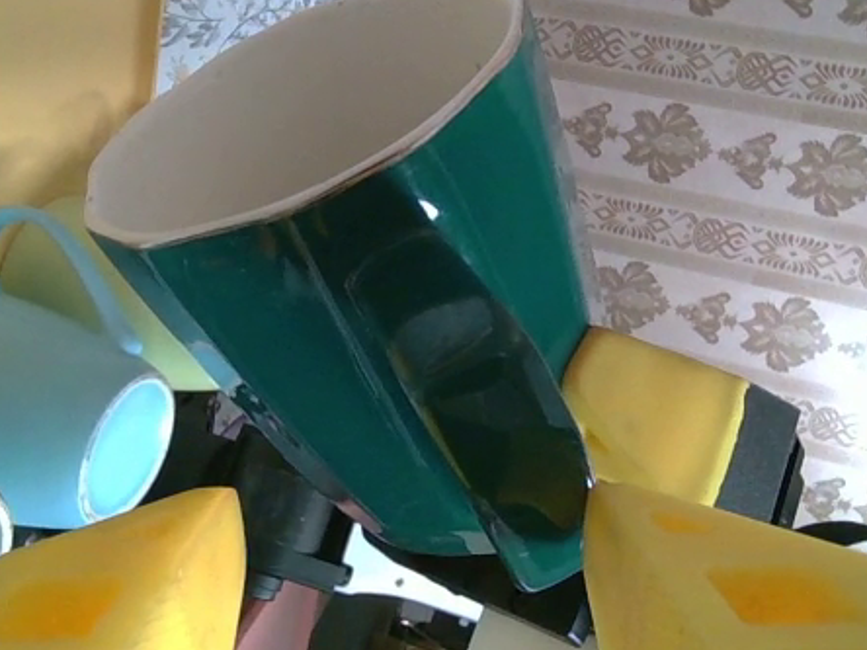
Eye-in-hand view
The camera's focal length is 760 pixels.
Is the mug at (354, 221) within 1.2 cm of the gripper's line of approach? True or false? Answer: False
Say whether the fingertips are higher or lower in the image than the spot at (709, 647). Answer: In the image, the fingertips appear higher than the spot at (709, 647).
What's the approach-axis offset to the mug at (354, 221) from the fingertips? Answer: That'd be 2.7 cm.
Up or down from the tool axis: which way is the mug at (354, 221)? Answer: Move up.
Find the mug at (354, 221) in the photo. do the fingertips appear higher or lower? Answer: In the photo, the fingertips appear lower than the mug at (354, 221).
